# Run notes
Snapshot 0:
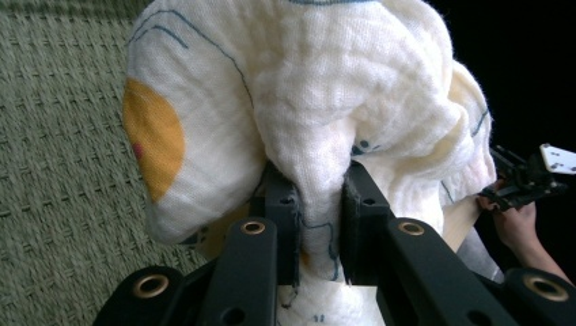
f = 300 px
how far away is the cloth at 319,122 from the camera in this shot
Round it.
About 8 cm.

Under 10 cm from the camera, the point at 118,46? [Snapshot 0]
No.

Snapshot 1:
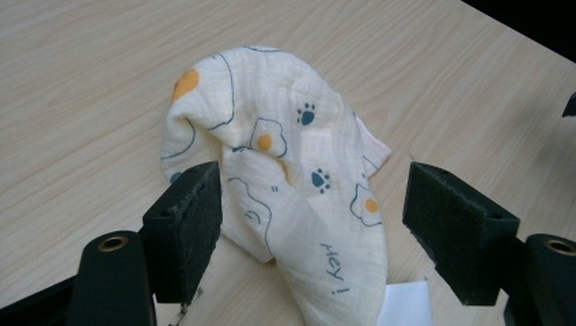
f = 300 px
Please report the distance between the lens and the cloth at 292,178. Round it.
About 17 cm.

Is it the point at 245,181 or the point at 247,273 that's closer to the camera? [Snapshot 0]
The point at 247,273.

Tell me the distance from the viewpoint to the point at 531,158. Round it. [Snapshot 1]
About 25 cm.

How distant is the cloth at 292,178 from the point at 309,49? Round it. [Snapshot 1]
About 16 cm.

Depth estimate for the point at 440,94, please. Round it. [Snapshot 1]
About 27 cm.

